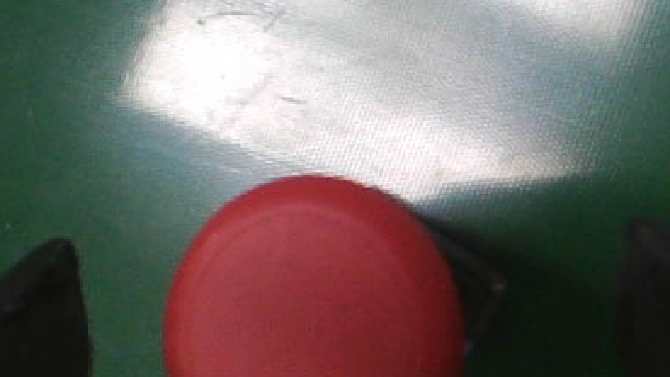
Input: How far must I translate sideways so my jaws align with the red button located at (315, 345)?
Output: left by 6 millimeters
